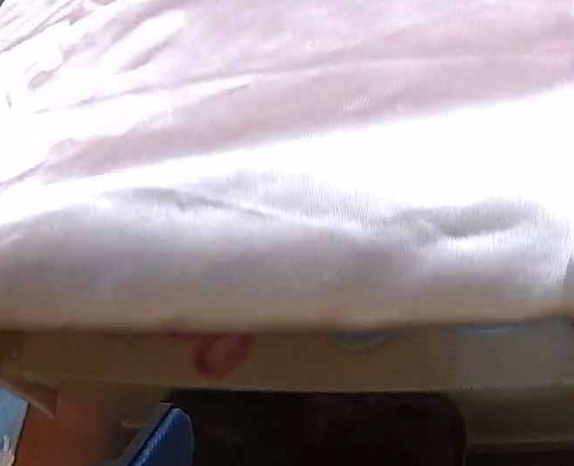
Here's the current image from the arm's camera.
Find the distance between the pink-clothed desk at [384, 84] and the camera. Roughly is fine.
7 inches
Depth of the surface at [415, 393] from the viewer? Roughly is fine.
11 inches
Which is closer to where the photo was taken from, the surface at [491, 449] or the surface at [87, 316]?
the surface at [87, 316]
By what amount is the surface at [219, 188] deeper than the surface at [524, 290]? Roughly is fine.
2 inches
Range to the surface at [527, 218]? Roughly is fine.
5 inches
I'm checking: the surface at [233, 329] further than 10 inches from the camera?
no
